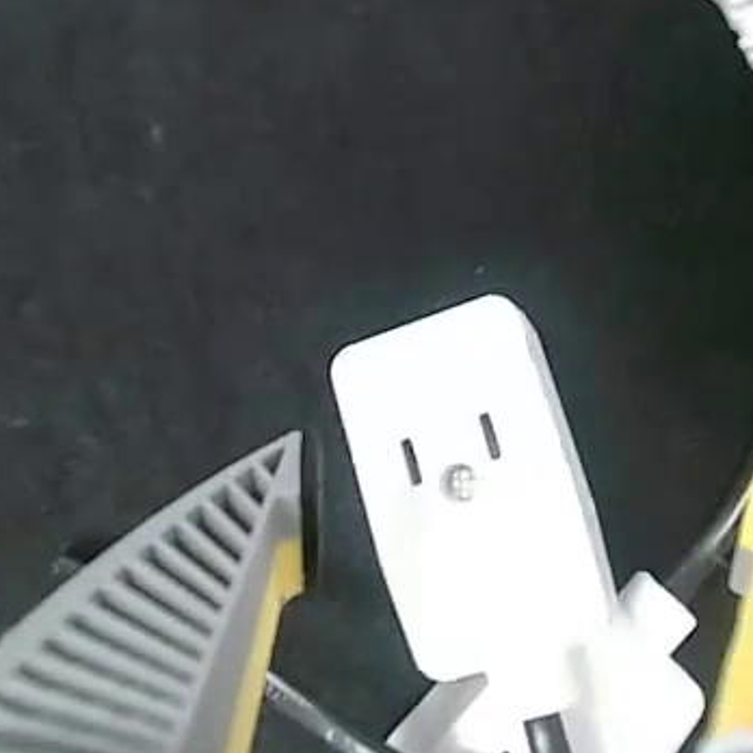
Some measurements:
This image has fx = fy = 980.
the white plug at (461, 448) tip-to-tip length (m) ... 0.055
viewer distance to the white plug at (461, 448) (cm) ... 13.5
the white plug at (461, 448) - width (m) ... 0.031
